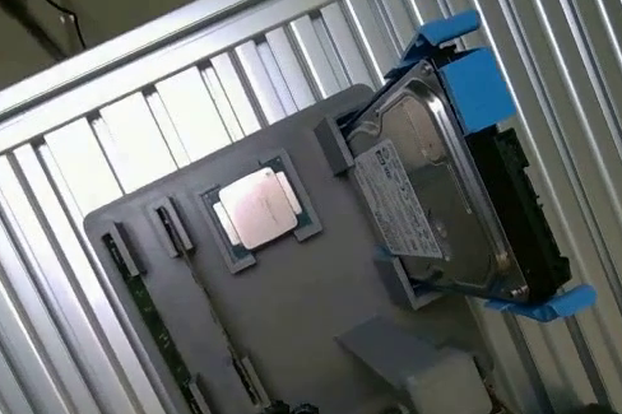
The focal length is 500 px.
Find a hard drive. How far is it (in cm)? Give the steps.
Location: (450, 199)
Edges: (401, 78), (495, 298)
Size in the image = √((495 − 401)² + (298 − 78)²) = 239 px
Actual size ≈ 9.9 cm
Distance from the camera = focal length × actual size / size in the image = 500 × 9.9 / 239 = 20.7 cm
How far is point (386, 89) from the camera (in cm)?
22.3
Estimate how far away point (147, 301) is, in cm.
31.5
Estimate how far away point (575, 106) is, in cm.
34.1
